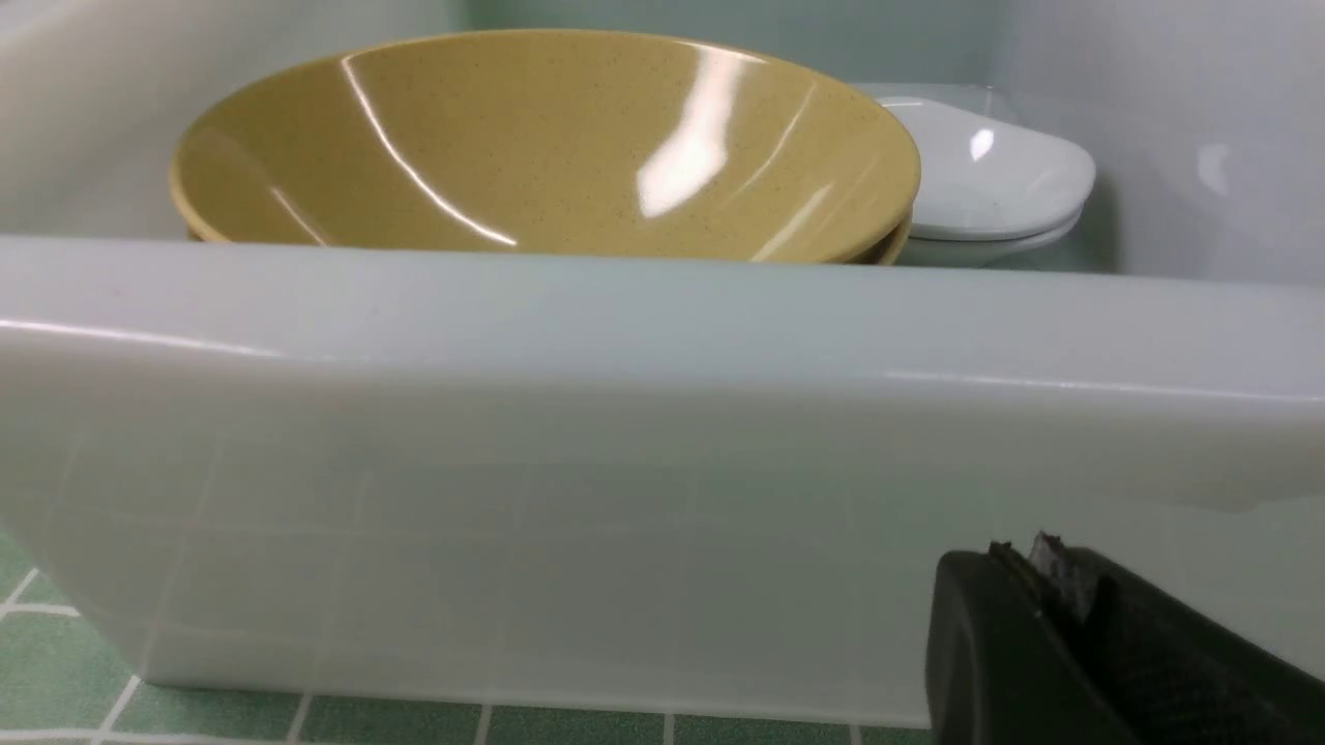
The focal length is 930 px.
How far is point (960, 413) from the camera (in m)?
0.135
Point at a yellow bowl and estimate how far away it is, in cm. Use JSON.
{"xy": [600, 143], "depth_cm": 38.2}
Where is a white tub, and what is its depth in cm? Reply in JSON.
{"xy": [586, 482], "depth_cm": 15.8}
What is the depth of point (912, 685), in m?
0.215
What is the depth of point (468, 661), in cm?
22.4
